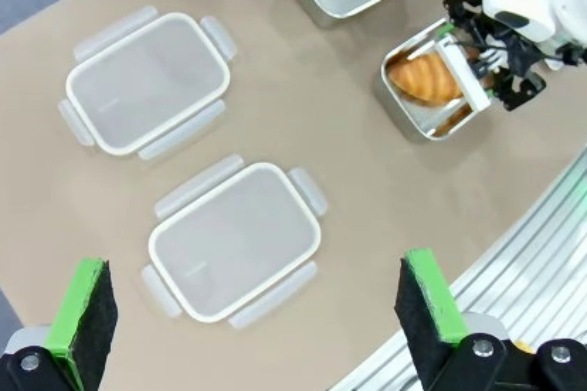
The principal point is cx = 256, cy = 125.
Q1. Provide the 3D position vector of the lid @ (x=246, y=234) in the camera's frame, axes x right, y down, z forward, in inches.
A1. -0.5, 5.1, 23.5

